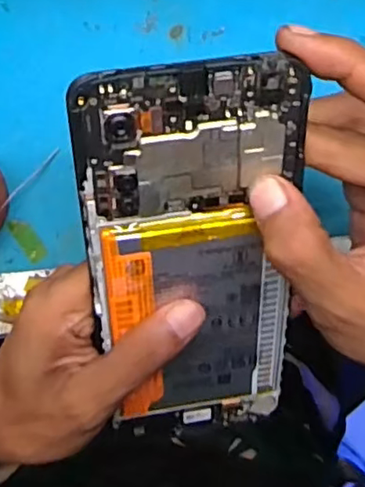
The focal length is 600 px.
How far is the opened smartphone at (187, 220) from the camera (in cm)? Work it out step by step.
Edge pixels: (192, 60), (192, 426)
Actual size across the view ~ 13.6 cm
Size in pixels = 426 - 60 = 366 px
Distance from the camera = focal length * actual size / size in pixels = 600 * 13.6 / 366 = 22.3 cm
